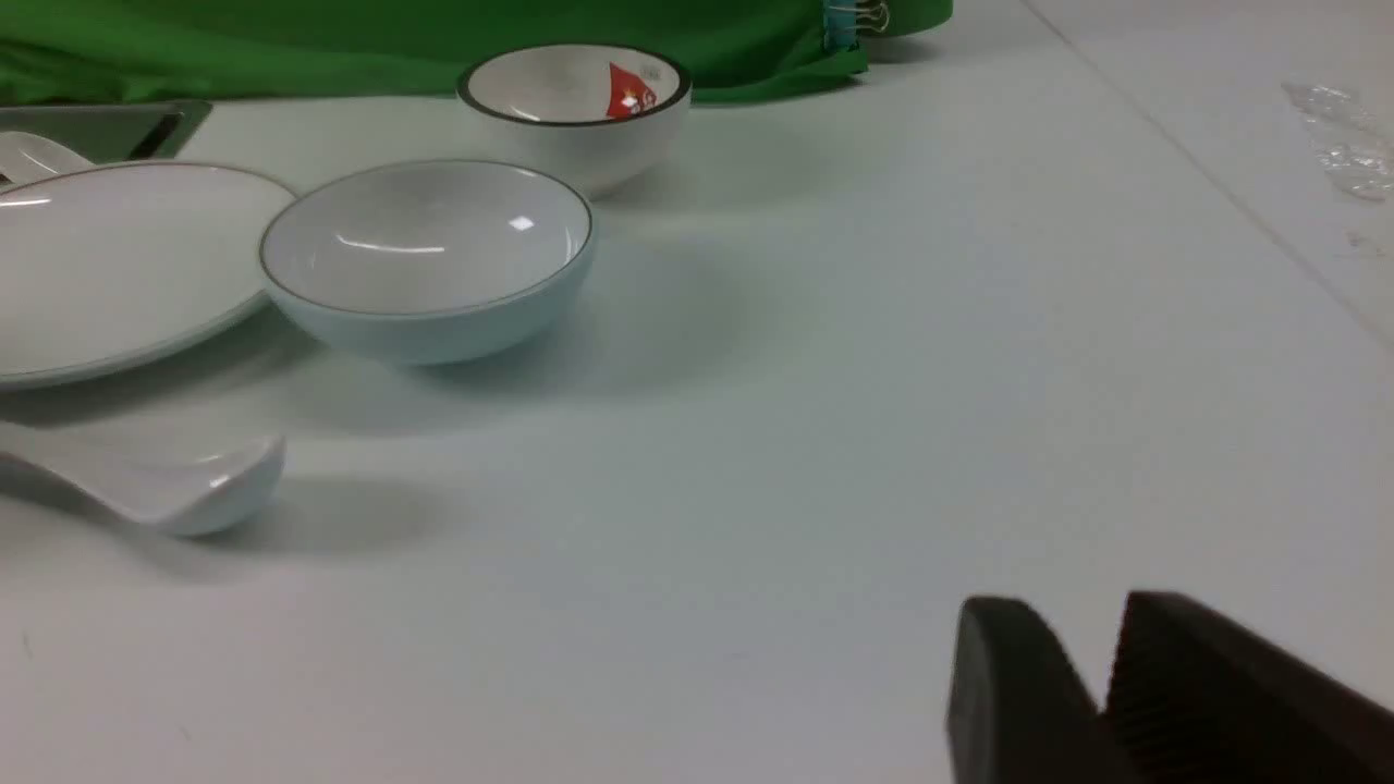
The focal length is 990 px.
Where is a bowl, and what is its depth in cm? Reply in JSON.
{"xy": [424, 257], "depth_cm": 45.8}
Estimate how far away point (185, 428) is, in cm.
36.4
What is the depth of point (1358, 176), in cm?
52.6
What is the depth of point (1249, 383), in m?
0.387
